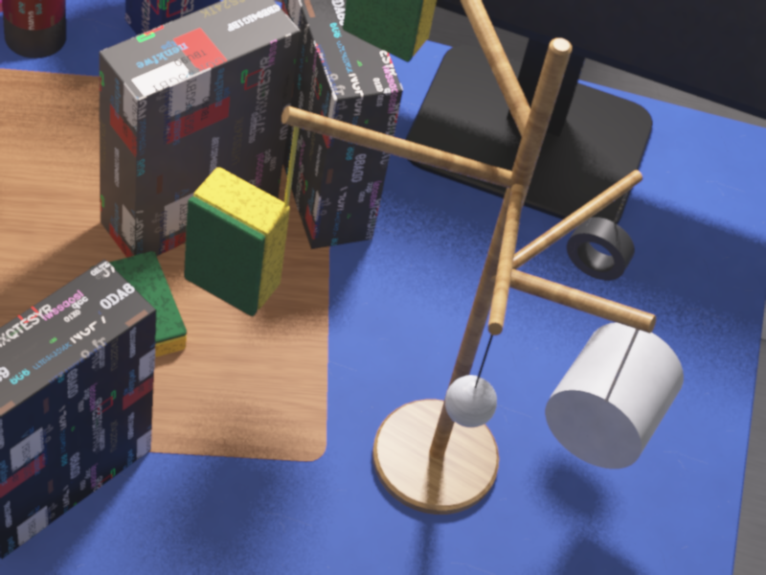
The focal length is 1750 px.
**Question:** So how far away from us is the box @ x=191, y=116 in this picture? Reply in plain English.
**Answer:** Along the camera's viewing axis, the box @ x=191, y=116 is 1.45 metres out.

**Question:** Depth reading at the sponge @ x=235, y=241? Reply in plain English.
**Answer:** The sponge @ x=235, y=241 sits 1.18 metres from the camera.

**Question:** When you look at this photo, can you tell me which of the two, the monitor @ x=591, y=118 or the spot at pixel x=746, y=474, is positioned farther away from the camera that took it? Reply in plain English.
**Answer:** For the monitor @ x=591, y=118 versus the spot at pixel x=746, y=474, the deeper object is the spot at pixel x=746, y=474.

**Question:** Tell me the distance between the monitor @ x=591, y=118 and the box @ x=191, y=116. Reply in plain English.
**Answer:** The estimated distance from the box @ x=191, y=116 to the monitor @ x=591, y=118 is 0.46 metres.

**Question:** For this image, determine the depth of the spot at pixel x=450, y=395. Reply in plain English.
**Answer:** The z-distance from the camera to the spot at pixel x=450, y=395 is 1.08 metres.

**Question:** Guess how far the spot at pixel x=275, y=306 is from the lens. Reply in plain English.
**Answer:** In camera coordinates, the spot at pixel x=275, y=306 has a depth of 1.56 metres.

